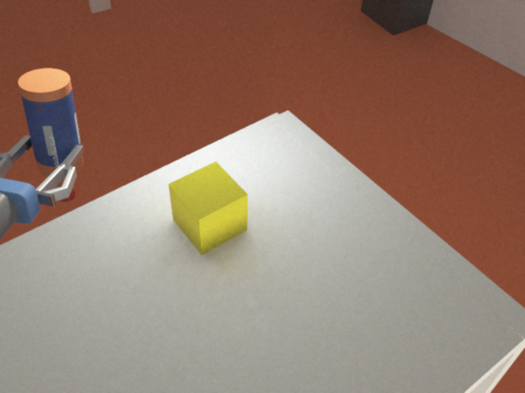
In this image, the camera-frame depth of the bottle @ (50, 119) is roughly 82.8 cm.
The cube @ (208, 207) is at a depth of 35.9 cm.
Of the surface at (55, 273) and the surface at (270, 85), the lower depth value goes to the surface at (55, 273).
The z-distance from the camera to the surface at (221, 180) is 37.5 cm.
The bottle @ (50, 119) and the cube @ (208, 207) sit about 55.1 cm from each other.
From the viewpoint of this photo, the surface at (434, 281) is 37.2 cm away.
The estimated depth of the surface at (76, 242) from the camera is 38.3 cm.
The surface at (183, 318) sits 34.8 cm from the camera.
